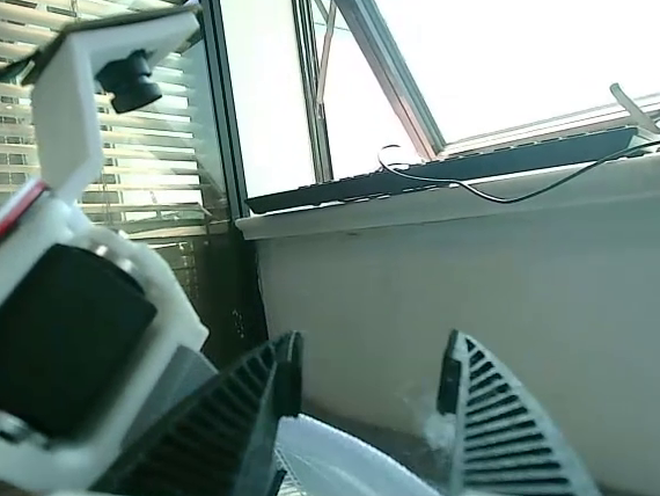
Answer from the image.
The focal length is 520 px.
Measure how far the spot at [224, 236] and the wall at [514, 283] are from each other. Measure in cm. Leave out the unit.
Answer:
49.6
Looking at this photo, what's the depth of the spot at [536, 296]? Measure in cm. Leave out the unit.
Answer:
46.9
What is the direct line distance between the spot at [116, 415] and the spot at [593, 303]? Measure in cm. Leave out the unit.
Answer:
41.3
